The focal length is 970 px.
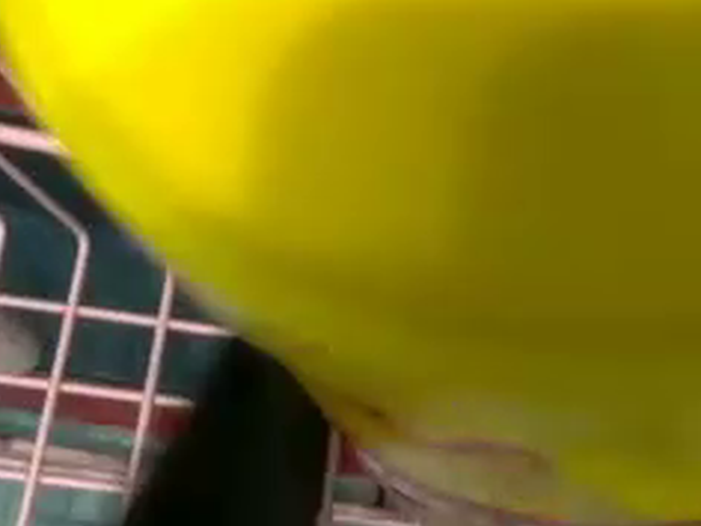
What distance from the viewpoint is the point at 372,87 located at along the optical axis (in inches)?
1.73

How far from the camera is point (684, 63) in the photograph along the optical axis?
0.132 feet

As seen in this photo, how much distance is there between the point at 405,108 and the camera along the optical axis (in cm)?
4.4

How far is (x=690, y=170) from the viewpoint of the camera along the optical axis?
0.041 m

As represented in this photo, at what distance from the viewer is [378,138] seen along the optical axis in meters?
0.044

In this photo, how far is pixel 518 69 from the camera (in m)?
0.042

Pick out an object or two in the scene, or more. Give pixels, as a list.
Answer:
- yellow lid (646, 123)

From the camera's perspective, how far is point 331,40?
0.146ft

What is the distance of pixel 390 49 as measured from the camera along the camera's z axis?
44 millimetres
